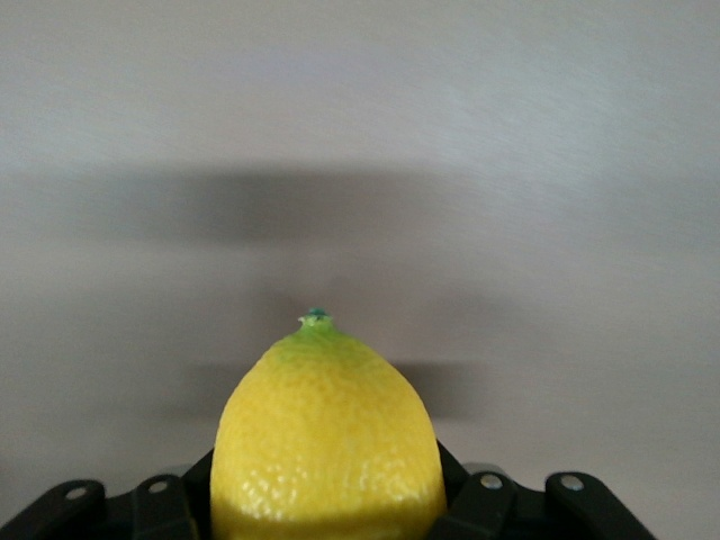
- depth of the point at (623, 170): 16.5 centimetres
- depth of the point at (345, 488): 8.5 centimetres
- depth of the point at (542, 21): 15.6 centimetres
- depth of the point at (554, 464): 19.4 centimetres
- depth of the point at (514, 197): 17.0 centimetres
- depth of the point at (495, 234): 17.4 centimetres
